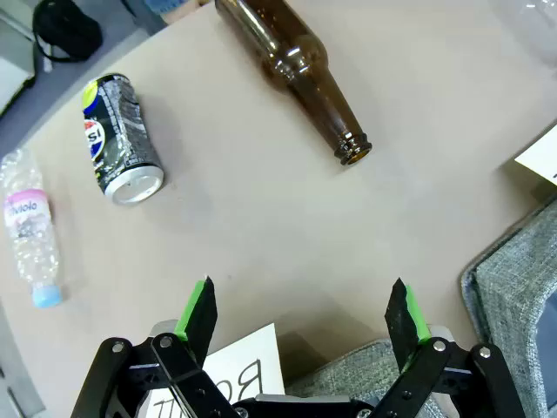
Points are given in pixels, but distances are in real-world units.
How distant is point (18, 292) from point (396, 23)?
494 mm

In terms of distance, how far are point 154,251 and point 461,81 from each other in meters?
0.316

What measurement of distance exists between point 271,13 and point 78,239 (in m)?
0.269

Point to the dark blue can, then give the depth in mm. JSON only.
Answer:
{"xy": [122, 139], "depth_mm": 215}

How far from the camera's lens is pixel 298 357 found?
23.0 cm

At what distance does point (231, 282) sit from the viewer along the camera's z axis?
240mm

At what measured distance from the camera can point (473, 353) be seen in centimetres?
9.1

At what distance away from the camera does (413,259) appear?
229 mm

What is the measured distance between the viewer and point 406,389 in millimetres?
78

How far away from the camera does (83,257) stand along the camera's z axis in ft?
0.836

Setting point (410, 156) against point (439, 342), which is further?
point (410, 156)

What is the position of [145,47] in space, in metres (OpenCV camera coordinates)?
(-0.147, -0.188, 0.273)

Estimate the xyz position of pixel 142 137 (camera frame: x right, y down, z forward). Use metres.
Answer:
(-0.119, -0.073, 0.237)

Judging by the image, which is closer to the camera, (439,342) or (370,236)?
(439,342)

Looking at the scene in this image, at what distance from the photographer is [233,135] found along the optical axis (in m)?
0.253

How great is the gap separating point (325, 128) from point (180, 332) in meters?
0.181

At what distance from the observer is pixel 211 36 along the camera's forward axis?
0.267 metres
